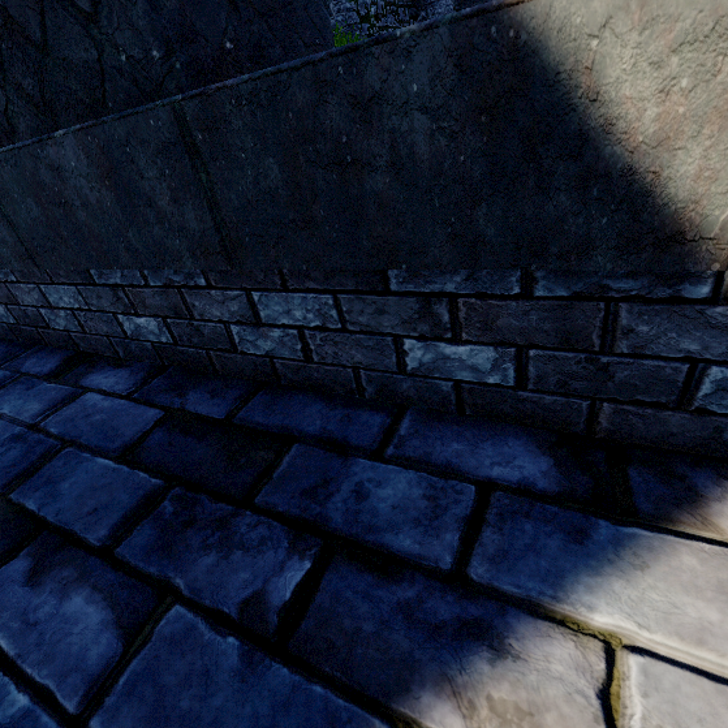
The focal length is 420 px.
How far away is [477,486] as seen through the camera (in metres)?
1.17

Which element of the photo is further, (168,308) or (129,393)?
(129,393)

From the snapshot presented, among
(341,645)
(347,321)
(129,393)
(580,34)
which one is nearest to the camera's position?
(580,34)

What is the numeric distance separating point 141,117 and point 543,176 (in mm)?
1182

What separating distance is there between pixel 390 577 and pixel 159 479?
857mm

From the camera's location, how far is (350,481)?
4.09 ft

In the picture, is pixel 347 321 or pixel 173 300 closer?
pixel 347 321

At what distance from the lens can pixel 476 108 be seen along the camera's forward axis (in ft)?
2.86

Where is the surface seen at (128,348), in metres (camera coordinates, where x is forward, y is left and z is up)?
(2.15, 1.24, 0.08)

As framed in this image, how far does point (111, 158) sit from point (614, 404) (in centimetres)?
177

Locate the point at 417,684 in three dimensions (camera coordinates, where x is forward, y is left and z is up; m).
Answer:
(0.83, -0.10, -0.62)

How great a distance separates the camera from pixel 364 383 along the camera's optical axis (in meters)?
1.52

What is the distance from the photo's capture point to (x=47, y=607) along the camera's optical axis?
1095 mm

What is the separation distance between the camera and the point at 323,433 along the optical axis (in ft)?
4.69

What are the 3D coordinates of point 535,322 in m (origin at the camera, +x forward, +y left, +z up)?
(1.10, -0.45, 0.11)

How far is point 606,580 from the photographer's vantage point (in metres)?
0.91

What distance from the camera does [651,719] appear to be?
717mm

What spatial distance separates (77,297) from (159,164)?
1135mm

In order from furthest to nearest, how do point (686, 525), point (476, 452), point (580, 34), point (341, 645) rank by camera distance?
point (476, 452)
point (686, 525)
point (341, 645)
point (580, 34)

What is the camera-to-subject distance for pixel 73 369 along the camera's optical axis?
2.28 metres

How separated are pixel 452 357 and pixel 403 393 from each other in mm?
259

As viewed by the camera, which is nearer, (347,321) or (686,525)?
(686,525)

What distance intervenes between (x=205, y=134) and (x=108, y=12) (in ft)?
2.36
